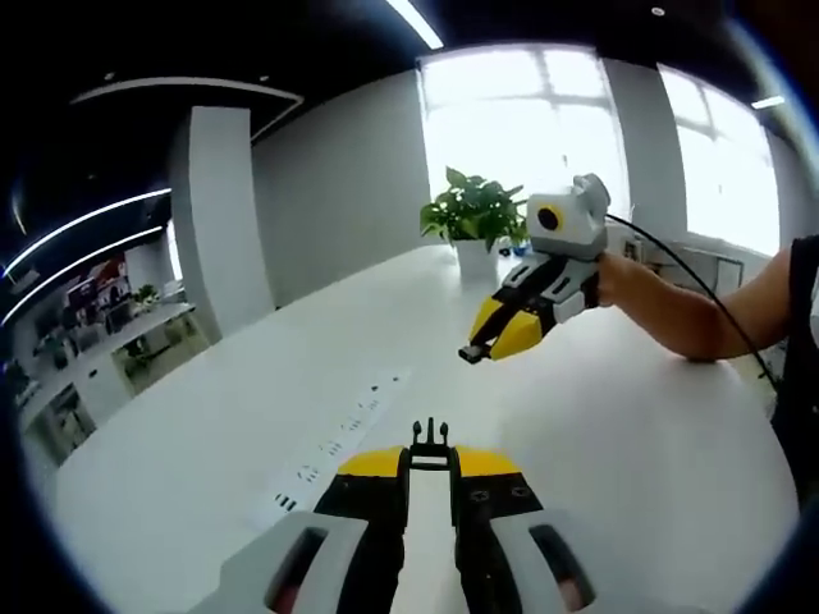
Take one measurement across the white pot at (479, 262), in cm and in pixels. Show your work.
Real size: about 12.7 cm
Edge pixels: (458, 259), (497, 259)
Apparent size = 497 - 458 = 39 px
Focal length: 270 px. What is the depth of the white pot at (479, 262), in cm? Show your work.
Distance from the camera = focal length * real size / apparent size = 270 * 12.7 / 39 = 87.9 cm
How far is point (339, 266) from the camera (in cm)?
274.5
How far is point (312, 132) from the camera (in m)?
2.207
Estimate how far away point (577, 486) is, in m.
0.181
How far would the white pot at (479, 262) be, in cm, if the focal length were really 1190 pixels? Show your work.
Distance from the camera = focal length * real size / apparent size = 1190 * 12.7 / 39 = 387.5 cm
